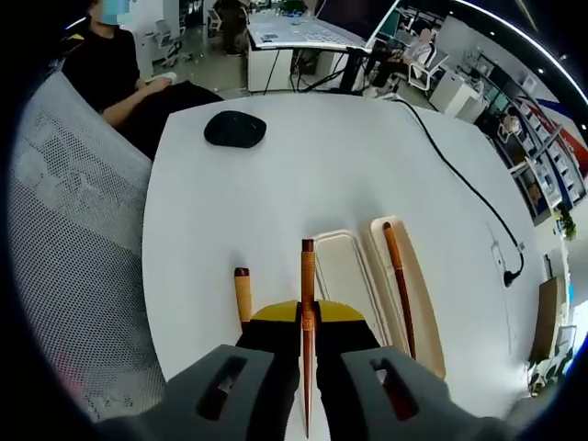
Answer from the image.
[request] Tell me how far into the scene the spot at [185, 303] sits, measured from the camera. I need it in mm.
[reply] Looks like 162 millimetres.
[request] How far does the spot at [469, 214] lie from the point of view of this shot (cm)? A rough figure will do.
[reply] Maybe 29 centimetres.
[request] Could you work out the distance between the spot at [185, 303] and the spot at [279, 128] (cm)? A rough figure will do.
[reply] Best guess: 29 centimetres.
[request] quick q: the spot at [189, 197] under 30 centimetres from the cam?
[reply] yes
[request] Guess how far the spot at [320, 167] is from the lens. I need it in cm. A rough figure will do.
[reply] It's about 27 centimetres away.
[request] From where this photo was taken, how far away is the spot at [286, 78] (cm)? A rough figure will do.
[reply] Close to 163 centimetres.
